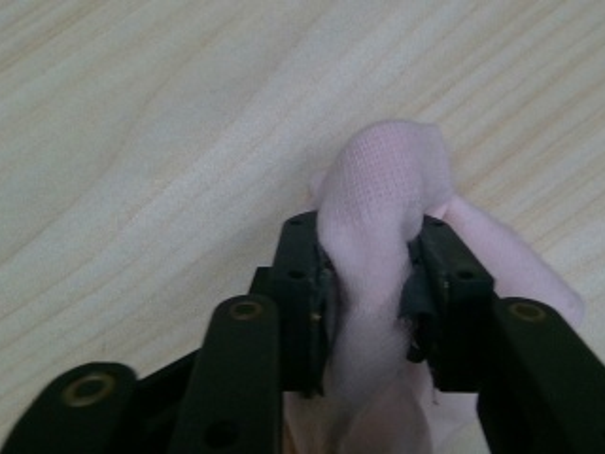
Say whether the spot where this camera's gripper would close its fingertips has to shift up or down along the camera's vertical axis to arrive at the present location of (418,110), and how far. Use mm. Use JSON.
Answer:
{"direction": "up", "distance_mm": 40}

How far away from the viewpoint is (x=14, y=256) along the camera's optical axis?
11.9 centimetres

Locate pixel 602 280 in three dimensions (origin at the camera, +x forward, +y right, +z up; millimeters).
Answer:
(106, 82, -15)

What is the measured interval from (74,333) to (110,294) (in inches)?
0.56

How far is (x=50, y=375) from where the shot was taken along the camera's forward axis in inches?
4.52

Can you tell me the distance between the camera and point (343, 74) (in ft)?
0.386

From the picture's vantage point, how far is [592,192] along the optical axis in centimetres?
10.9

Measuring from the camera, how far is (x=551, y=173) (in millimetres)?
110

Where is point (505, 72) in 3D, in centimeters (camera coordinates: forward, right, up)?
(11.4, 5.9, 4.5)

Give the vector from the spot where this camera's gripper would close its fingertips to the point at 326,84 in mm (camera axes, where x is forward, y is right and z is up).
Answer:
(6, -11, 48)

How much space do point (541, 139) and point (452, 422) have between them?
8.0cm

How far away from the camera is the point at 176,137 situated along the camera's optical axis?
119mm

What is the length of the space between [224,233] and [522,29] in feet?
0.345

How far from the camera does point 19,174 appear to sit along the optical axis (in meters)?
0.122

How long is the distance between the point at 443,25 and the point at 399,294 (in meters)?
0.084

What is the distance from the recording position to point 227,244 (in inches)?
4.51

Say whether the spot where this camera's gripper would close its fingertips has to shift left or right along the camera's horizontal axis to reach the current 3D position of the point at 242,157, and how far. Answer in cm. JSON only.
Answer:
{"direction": "left", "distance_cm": 3.4}

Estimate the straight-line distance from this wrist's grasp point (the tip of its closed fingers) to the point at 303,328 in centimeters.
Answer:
4.4

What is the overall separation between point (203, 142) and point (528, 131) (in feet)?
0.303

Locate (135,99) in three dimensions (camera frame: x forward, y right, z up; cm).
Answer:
(12.2, -4.8, 3.7)

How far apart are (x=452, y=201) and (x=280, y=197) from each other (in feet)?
0.151

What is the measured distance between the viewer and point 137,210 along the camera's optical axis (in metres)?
0.118
